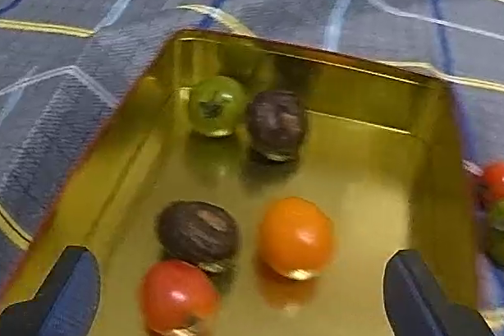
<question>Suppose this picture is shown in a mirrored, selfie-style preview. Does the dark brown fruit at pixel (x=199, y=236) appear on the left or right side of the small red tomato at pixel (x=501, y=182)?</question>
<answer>Right</answer>
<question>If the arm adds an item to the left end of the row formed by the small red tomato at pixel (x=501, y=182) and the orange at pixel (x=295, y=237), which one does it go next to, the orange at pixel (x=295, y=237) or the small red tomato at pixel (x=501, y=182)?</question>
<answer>The orange</answer>
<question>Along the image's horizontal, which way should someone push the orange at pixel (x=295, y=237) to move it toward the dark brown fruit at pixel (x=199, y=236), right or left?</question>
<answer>Left</answer>
